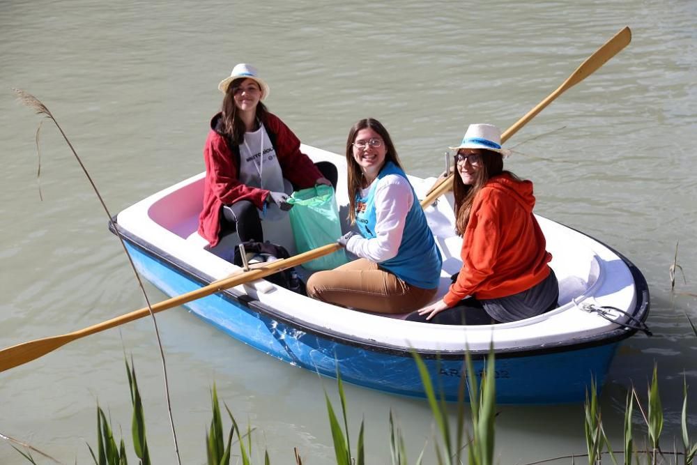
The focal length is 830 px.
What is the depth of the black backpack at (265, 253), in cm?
428.5
